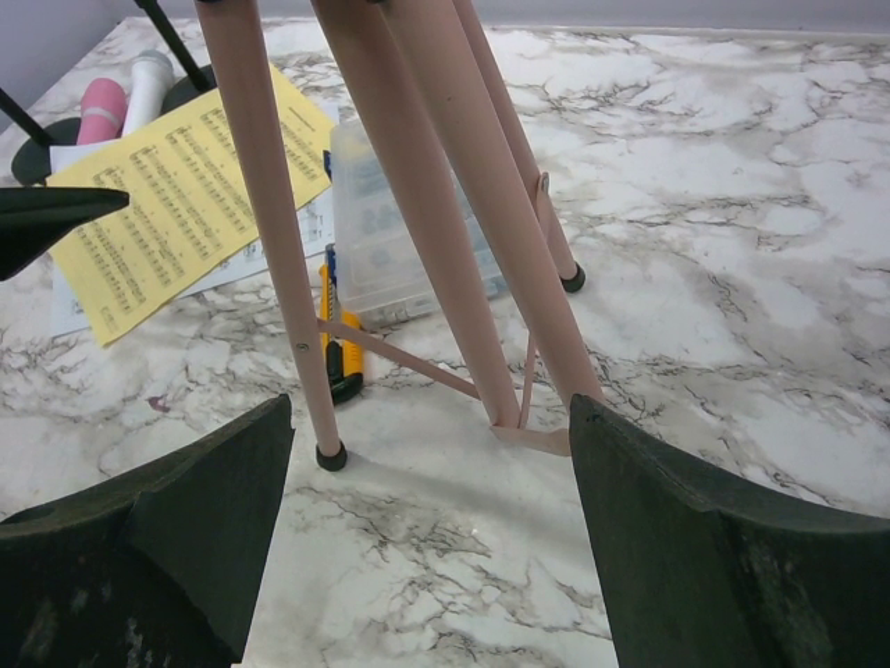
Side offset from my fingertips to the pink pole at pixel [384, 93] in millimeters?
10 to the left
